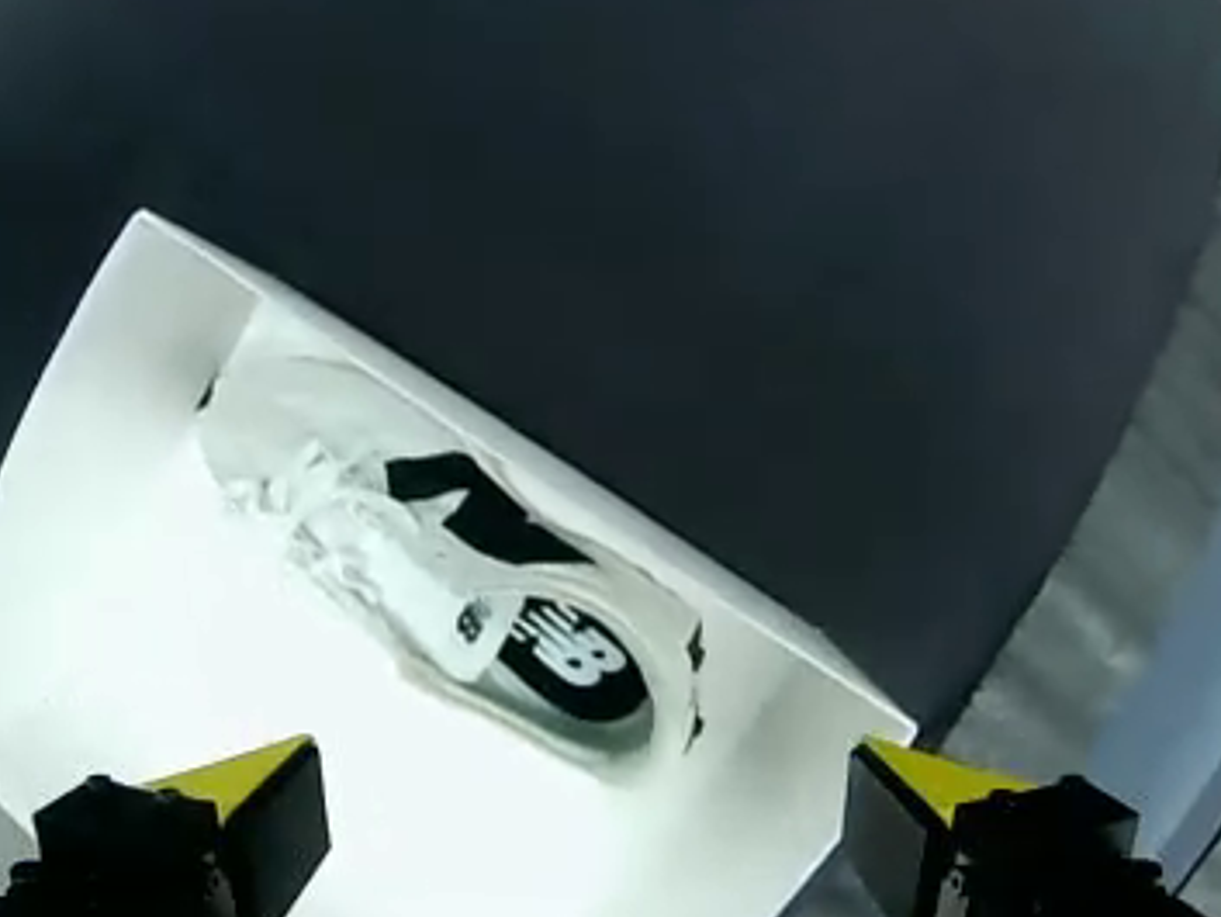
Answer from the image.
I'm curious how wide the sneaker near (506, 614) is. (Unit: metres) 0.090 metres
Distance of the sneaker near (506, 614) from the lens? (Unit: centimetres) 31.5 centimetres
